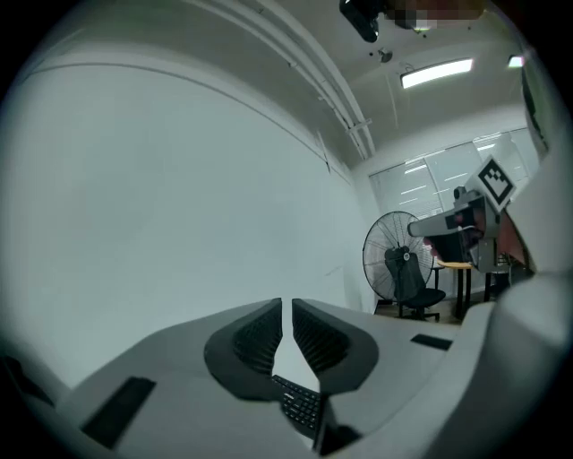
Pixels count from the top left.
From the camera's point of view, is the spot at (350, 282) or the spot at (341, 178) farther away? the spot at (341, 178)
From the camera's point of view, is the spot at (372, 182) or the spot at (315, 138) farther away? the spot at (372, 182)
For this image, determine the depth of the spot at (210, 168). 411 millimetres
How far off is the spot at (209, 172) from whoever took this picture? 406 millimetres
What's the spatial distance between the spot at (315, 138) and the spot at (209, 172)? 1395 millimetres
